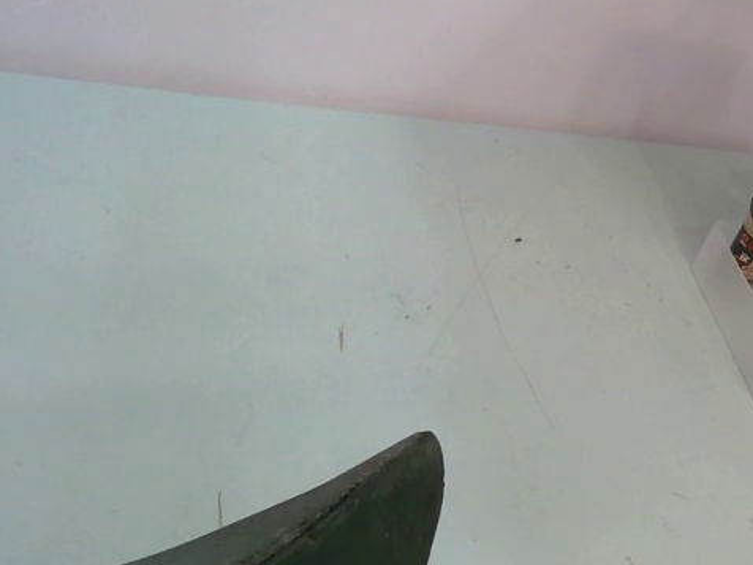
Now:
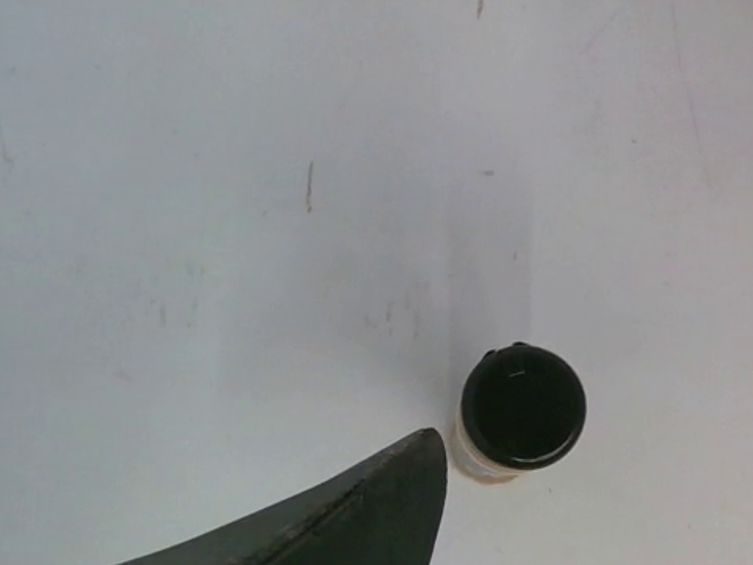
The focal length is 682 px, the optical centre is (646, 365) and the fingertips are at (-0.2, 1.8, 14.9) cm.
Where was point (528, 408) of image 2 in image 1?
out of view
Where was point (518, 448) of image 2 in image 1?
out of view
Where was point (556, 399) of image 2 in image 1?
out of view
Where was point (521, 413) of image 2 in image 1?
out of view
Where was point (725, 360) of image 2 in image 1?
[602, 558]
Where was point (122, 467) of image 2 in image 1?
out of view
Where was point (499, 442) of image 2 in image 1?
out of view
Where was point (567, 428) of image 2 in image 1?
out of view
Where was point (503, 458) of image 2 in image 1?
out of view
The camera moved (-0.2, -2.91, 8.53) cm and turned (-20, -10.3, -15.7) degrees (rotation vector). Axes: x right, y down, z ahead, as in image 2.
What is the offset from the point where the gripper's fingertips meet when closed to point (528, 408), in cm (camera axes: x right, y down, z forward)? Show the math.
In image 1: out of view, so can't triangulate
Depth ≈ 22.0 cm
Right of the camera = (x − centre x) × depth / focal length = (528 − 646) × 22.0 / 682 = -3.8 cm
Down from the camera = (y − centre y) × depth / focal length = (408 − 365) × 22.0 / 682 = 1.4 cm
From the fingertips = (right, down, depth) − fingertips = (-3.8, 1.4, 22.0) − (-0.2, 1.8, 14.9) = (-3.6, -0.4, 7.1) cm
Between the fingers? no
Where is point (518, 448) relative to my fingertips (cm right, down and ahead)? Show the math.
In image 1: out of view, so can't triangulate
Depth ≈ 21.6 cm
Right of the camera = (x − centre x) × depth / focal length = (518 − 646) × 21.6 / 682 = -4.1 cm
Down from the camera = (y − centre y) × depth / focal length = (448 − 365) × 21.6 / 682 = 2.6 cm
From the fingertips = (right, down, depth) − fingertips = (-4.1, 2.6, 21.6) − (-0.2, 1.8, 14.9) = (-3.9, 0.8, 6.7) cm
Between the fingers? no
